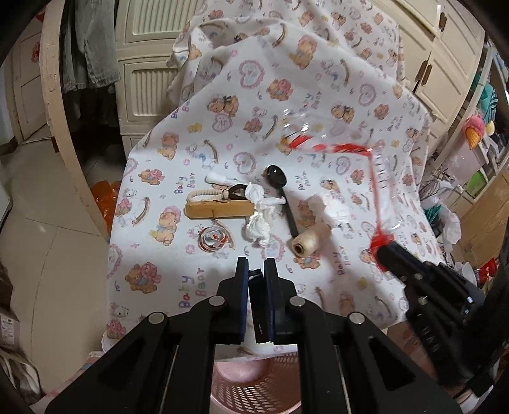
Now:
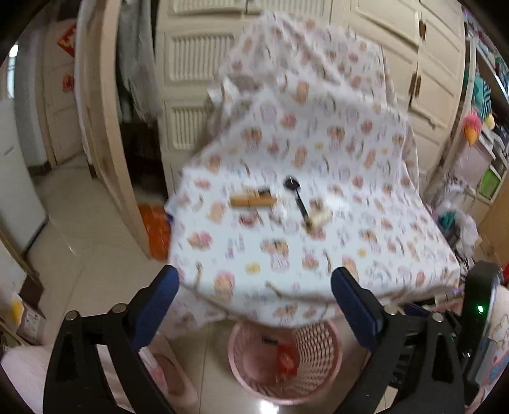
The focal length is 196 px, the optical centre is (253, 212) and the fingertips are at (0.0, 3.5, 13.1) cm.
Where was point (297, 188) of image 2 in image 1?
[283, 184]
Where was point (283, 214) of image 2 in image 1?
[263, 231]
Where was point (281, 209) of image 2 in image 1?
[261, 223]
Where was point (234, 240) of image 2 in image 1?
[190, 274]
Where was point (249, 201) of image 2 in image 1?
[214, 210]
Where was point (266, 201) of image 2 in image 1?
[239, 211]
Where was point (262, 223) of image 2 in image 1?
[232, 245]
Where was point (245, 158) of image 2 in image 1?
[212, 139]
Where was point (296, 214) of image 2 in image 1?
[281, 229]
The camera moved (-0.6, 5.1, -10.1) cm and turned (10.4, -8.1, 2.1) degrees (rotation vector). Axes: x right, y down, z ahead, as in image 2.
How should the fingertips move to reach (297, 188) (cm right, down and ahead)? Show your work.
Match in image 1: (283, 184)
Lens distortion: small
With the camera's turn undone = (283, 184) rotated by (-10.4, 8.1, -2.1) degrees = (311, 218)
Disparity in y = 218 − 188 = 30 px
Pixels from centre = 218 − 212 = 6 px
Depth = (focal length × move down − pixels from centre × move ahead) / disparity = (196 × 5.1 − 6 × (-10.1)) / 30 = (999.6 − (-60.6)) / 30 = 1060.2 / 30 = 35.3 cm
Right of the camera ≈ 8.2 cm
Down from the camera ≈ -4.5 cm
From the fingertips = (right, down, depth) − fingertips = (8.2, -4.5, 35.3) − (0.0, 3.5, 13.1) = (8.2, -8.0, 22.2) cm
Between the fingers? no
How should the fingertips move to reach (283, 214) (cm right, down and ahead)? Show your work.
Match in image 1: (263, 231)
Lens distortion: small
With the camera's turn undone = (263, 231) rotated by (-10.4, 8.1, -2.1) degrees = (294, 268)
Disparity in y = 268 − 214 = 54 px
Pixels from centre = 268 − 212 = 56 px
Depth = (focal length × move down − pixels from centre × move ahead) / disparity = (196 × 5.1 − 56 × (-10.1)) / 54 = (999.6 − (-565.6)) / 54 = 1565.2 / 54 = 29.0 cm
Right of the camera = (x − centre x) × depth / focal length = (283 − 253) × 29.0 / 196 = 4.4 cm
Down from the camera = (y − centre y) × depth / focal length = (214 − 212) × 29.0 / 196 = 0.3 cm
From the fingertips = (right, down, depth) − fingertips = (4.4, 0.3, 29.0) − (0.0, 3.5, 13.1) = (4.4, -3.2, 15.9) cm
Between the fingers? no
